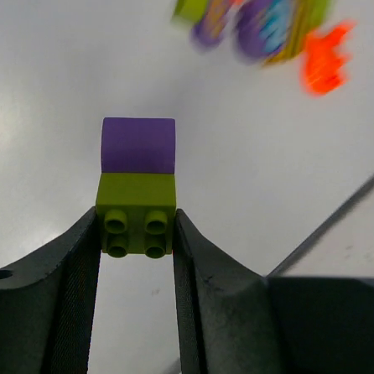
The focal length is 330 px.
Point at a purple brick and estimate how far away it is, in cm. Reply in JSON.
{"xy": [138, 146], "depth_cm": 13.9}
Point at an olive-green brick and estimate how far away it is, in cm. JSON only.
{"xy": [137, 214], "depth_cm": 12.8}
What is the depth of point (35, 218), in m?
0.289
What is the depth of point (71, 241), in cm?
10.1
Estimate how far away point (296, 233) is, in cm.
36.4
